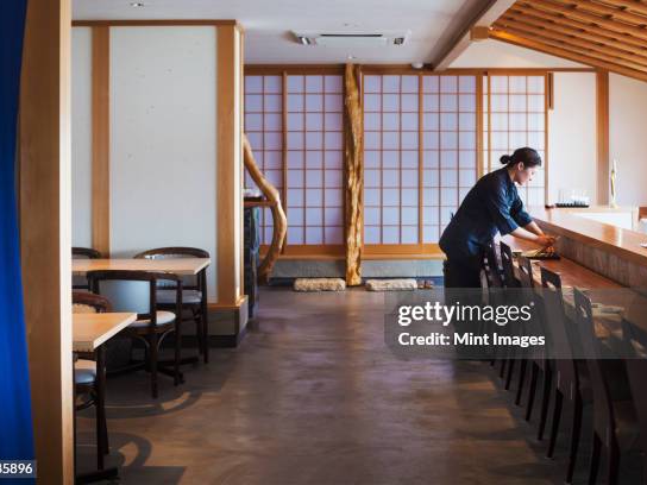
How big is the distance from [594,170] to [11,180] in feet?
27.3

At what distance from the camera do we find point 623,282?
4536mm

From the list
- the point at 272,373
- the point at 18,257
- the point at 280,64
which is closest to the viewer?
the point at 18,257

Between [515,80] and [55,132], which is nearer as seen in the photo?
[55,132]

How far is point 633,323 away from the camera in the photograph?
3.11 metres

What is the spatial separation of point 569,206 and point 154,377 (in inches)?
189

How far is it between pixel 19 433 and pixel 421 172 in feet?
24.7

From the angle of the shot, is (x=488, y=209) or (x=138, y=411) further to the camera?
(x=488, y=209)

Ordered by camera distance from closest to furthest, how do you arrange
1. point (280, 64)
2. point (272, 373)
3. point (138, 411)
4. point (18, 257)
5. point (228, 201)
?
point (18, 257)
point (138, 411)
point (272, 373)
point (228, 201)
point (280, 64)

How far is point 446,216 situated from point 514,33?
2102mm

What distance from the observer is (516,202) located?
564 centimetres

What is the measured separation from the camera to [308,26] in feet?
22.5

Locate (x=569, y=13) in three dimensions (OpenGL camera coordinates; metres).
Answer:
(2.16, 2.01, -7.57)

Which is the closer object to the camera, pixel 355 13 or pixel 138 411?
pixel 138 411

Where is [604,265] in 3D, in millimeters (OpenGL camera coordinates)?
(1596, -132, -4880)

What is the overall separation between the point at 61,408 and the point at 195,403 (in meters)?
1.95

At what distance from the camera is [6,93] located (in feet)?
7.85

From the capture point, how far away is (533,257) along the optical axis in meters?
5.60

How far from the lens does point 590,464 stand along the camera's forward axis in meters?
3.26

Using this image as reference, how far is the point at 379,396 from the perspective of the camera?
462cm

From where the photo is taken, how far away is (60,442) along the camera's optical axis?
261 centimetres

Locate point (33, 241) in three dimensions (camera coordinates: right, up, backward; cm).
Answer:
(-87, 0, -256)

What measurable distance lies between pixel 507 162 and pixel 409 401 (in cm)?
197
